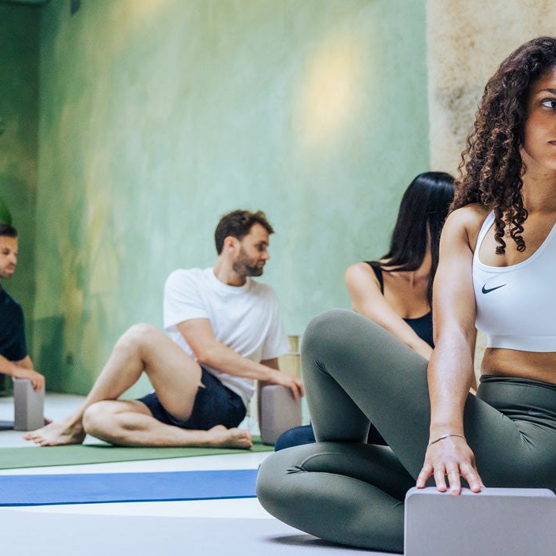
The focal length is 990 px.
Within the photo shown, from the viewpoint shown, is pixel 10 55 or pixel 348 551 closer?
pixel 348 551

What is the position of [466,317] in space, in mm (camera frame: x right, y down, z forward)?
(288, 61, 1523)

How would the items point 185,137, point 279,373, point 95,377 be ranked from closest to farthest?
1. point 279,373
2. point 185,137
3. point 95,377

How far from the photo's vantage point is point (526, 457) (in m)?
1.46

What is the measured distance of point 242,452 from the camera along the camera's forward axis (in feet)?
11.1

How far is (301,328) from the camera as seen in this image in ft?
15.0

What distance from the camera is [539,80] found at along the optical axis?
1.55 metres

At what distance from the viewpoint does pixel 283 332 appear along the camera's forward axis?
147 inches

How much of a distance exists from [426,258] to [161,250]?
3.50 meters

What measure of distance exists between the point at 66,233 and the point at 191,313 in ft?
13.9

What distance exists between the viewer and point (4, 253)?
13.9 feet

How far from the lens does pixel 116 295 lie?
6532 mm

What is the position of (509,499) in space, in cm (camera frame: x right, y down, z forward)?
(30, 29, 132)

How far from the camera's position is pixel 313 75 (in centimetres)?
458

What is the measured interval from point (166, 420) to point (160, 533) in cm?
168

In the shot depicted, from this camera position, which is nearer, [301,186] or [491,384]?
[491,384]

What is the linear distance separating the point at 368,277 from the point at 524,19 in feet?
4.67

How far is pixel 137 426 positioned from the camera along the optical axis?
11.1 feet

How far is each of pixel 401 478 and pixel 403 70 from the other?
8.59 feet

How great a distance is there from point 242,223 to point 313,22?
139cm

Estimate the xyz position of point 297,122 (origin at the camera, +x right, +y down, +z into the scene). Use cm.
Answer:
(9, -74, 468)

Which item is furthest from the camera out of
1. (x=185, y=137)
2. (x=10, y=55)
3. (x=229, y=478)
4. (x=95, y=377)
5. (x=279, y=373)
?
(x=10, y=55)

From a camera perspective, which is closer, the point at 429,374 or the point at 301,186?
the point at 429,374
